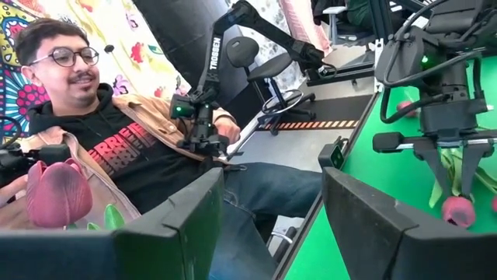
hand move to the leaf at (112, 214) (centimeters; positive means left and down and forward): [+10.3, +5.3, +4.7]
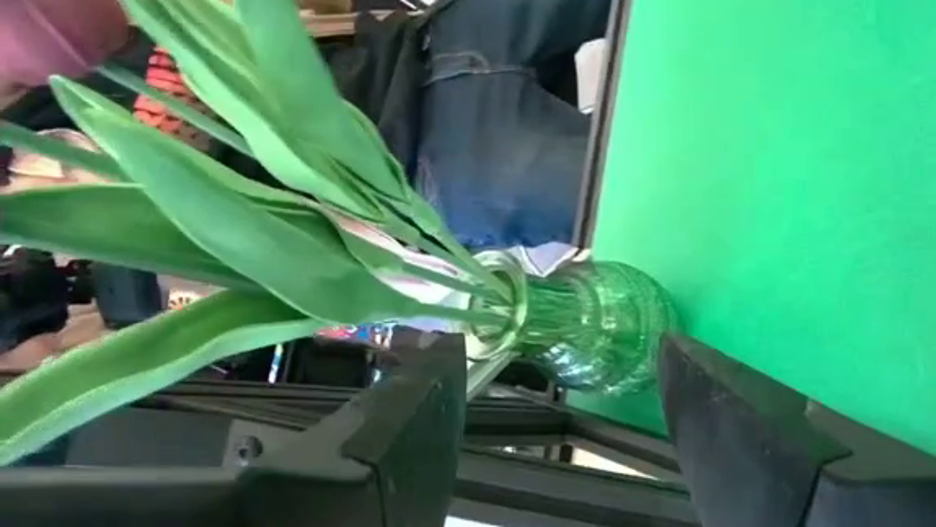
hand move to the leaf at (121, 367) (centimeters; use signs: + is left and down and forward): [+9.6, +0.5, +0.1]
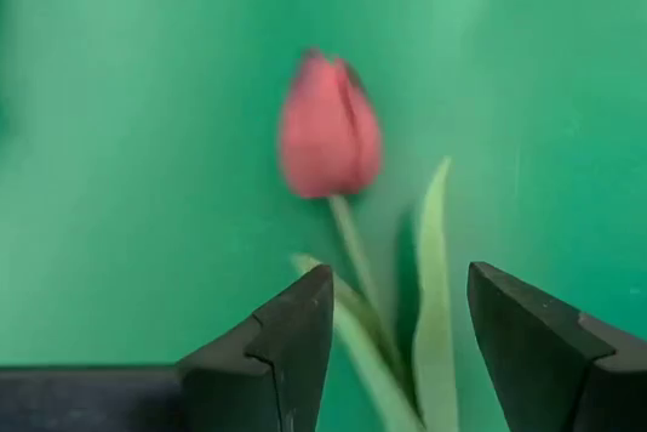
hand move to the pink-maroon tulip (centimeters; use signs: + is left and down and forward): [+2.0, -3.6, +3.9]
